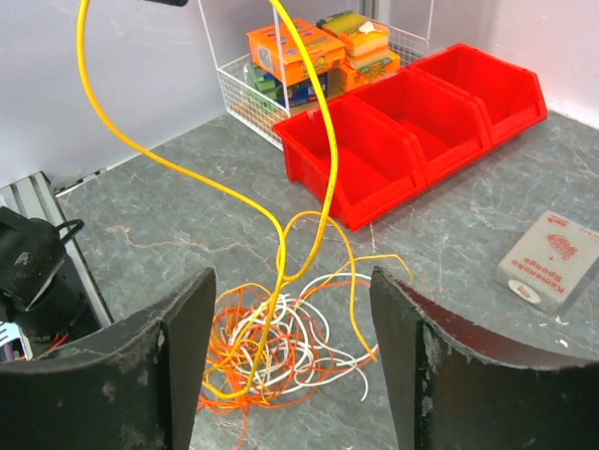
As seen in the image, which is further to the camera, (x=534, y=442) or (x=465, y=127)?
(x=465, y=127)

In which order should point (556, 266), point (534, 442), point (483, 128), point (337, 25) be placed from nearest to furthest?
1. point (534, 442)
2. point (556, 266)
3. point (483, 128)
4. point (337, 25)

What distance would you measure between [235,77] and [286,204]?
0.897 feet

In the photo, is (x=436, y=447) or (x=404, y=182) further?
(x=404, y=182)

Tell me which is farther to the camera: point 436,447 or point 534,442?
point 436,447

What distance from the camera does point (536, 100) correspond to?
56.4cm

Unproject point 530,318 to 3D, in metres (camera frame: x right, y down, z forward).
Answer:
(0.238, 0.097, 0.400)

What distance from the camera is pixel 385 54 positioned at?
0.67m

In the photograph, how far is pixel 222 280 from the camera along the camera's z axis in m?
0.47

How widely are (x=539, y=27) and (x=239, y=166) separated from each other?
1.701ft

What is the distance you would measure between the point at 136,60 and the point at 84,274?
36.0 cm

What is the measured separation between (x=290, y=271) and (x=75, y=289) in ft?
0.83

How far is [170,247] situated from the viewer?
509mm

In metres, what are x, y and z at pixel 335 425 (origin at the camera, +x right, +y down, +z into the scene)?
(0.033, 0.181, 0.350)

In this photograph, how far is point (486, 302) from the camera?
0.42 meters

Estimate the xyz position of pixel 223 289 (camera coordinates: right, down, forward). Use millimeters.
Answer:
(-89, 76, 458)

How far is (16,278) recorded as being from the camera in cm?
33.9

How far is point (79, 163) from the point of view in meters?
0.67

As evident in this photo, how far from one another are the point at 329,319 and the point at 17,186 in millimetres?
552

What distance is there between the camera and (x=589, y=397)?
0.146ft

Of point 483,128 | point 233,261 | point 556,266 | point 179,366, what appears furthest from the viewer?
point 483,128

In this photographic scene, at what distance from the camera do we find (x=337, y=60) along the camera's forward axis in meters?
0.60

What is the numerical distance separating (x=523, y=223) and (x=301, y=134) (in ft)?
1.01
